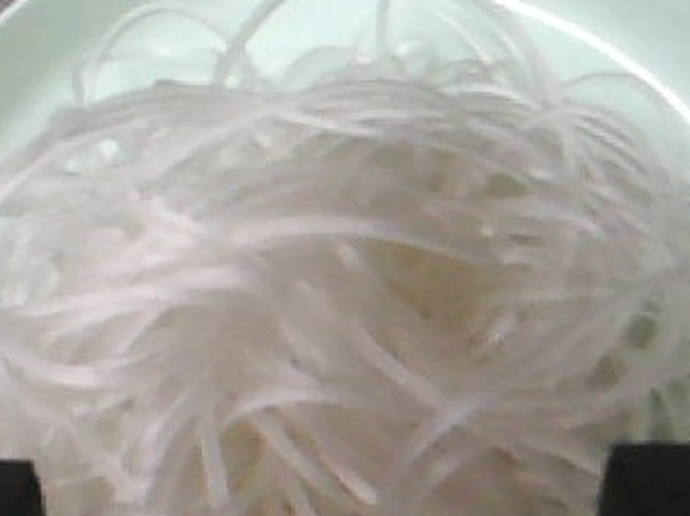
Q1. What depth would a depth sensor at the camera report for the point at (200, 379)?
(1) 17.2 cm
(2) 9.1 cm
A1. (1) 17.2 cm

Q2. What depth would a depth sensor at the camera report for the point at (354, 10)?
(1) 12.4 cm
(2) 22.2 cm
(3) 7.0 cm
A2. (2) 22.2 cm

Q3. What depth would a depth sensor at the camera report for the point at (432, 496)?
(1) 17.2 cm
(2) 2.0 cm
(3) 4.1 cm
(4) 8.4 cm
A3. (1) 17.2 cm

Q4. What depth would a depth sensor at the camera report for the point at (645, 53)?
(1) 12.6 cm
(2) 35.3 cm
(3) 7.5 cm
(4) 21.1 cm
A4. (4) 21.1 cm

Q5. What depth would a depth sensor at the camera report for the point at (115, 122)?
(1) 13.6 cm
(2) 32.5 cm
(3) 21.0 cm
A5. (3) 21.0 cm

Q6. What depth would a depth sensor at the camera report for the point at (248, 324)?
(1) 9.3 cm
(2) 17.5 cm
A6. (2) 17.5 cm

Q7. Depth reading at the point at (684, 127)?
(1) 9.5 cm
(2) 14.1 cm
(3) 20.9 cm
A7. (3) 20.9 cm

